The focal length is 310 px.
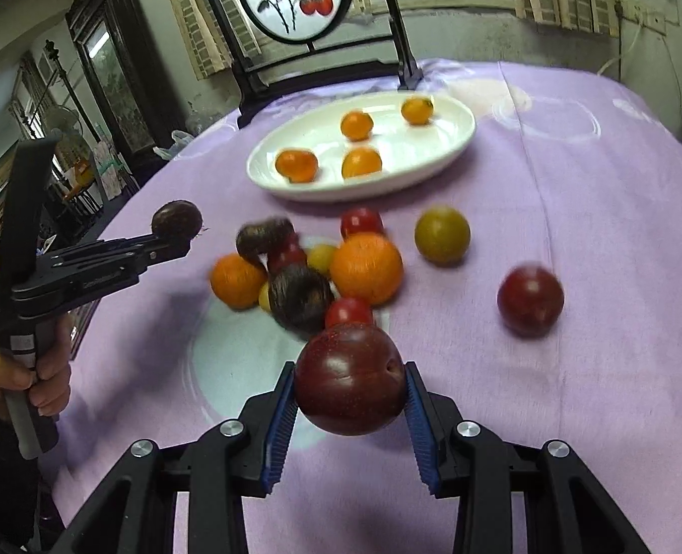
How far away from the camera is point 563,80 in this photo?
35.2 cm

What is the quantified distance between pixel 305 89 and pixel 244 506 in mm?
649

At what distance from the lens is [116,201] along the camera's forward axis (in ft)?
5.375

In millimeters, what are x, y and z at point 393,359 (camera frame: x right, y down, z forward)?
(18, 28, 101)

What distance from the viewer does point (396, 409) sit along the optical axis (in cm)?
9.7

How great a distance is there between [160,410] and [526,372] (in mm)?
246

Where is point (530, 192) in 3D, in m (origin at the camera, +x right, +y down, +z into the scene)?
(0.161, -0.075, 0.225)

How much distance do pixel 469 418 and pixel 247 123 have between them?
655 millimetres

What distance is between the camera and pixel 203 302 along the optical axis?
25.1 cm

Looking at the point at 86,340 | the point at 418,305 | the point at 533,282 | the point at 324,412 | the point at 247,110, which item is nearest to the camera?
the point at 324,412

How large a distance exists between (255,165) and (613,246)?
355 millimetres

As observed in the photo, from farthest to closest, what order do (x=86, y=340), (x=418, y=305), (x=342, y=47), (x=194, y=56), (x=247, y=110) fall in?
(x=194, y=56) → (x=247, y=110) → (x=342, y=47) → (x=86, y=340) → (x=418, y=305)

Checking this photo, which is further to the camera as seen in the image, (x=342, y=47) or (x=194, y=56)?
(x=194, y=56)

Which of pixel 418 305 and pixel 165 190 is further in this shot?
pixel 165 190

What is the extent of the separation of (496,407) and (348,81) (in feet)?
1.879

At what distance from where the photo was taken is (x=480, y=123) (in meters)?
0.319

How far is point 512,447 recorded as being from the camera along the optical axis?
67 mm

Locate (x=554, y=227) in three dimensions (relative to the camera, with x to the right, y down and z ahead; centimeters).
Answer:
(16.1, -3.9, 19.4)

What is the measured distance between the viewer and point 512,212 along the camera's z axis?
0.713ft

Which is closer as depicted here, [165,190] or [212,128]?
[165,190]

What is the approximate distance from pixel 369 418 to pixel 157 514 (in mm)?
70

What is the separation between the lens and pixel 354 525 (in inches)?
4.51

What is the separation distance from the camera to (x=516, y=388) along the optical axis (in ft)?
0.449
